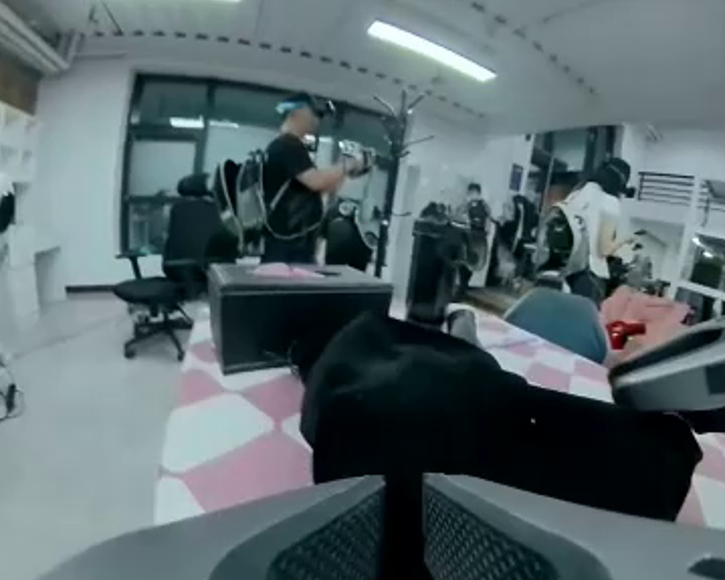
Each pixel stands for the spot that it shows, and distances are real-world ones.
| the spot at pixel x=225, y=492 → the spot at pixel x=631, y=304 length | 2.70 metres |
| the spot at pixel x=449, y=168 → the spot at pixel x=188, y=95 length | 3.48 metres |
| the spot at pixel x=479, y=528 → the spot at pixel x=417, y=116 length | 4.60 metres |
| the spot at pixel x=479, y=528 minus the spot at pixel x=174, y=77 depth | -3.10 metres |
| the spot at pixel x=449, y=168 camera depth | 4.08 metres |
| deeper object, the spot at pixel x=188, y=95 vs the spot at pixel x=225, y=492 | the spot at pixel x=188, y=95 |
